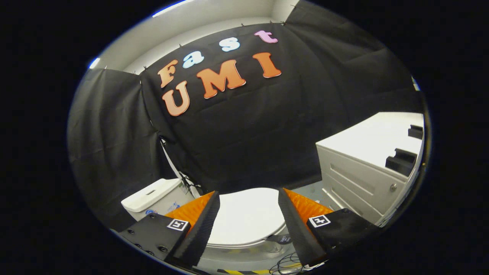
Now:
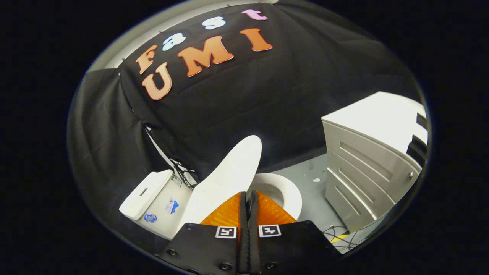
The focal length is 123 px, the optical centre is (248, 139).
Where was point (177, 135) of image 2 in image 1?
[189, 151]
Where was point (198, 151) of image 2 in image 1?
[207, 168]
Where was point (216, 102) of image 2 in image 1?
[228, 125]
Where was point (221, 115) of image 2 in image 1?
[232, 137]
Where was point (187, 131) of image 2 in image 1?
[199, 149]
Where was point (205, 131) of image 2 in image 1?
[216, 150]
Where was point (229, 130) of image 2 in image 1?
[238, 151]
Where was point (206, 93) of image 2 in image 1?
[220, 116]
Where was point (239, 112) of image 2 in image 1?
[248, 135]
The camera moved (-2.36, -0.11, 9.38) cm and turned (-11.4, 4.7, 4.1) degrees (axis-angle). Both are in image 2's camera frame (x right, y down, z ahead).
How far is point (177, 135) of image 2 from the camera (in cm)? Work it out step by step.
Same point in image 1: (189, 151)
Lens distortion: too large to triangulate
Depth: about 104.0 cm
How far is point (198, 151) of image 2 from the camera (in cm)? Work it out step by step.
Same point in image 1: (207, 168)
Lens distortion: too large to triangulate
Depth: about 111.8 cm
